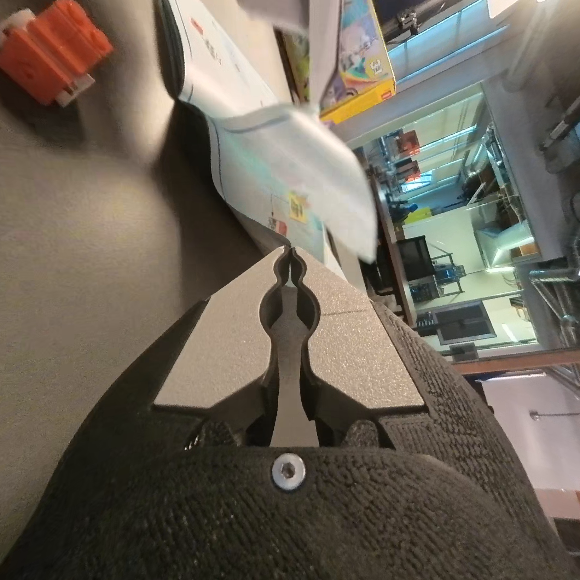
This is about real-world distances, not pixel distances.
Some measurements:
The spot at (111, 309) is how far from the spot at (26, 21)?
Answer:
About 9.5 cm
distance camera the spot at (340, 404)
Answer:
About 6.9 cm
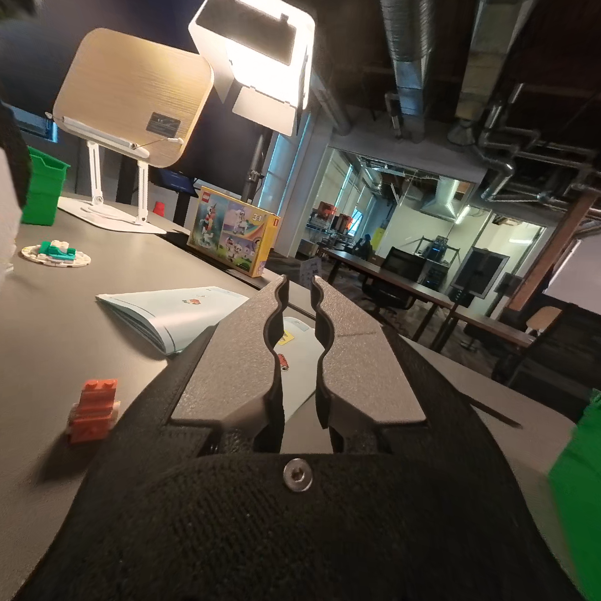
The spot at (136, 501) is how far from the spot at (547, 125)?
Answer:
About 530.4 cm
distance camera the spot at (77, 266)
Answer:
About 32.3 cm
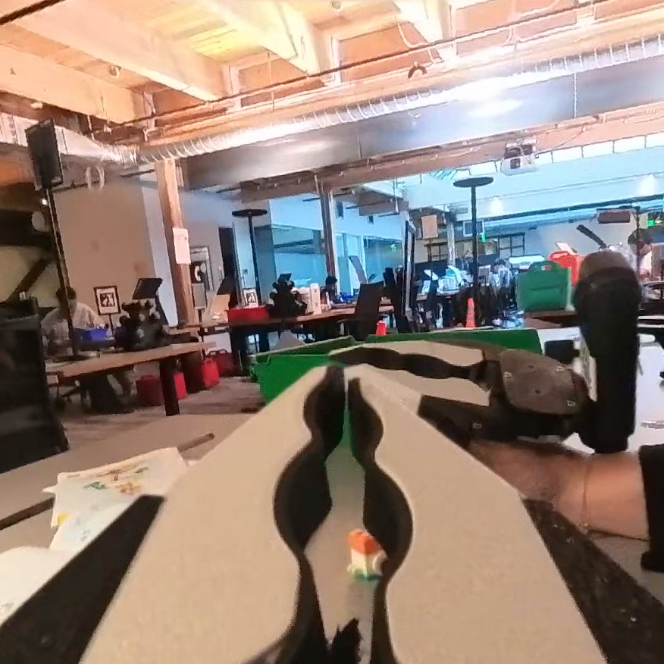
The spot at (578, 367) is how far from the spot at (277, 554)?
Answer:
About 134.4 cm
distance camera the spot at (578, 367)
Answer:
About 131.1 cm
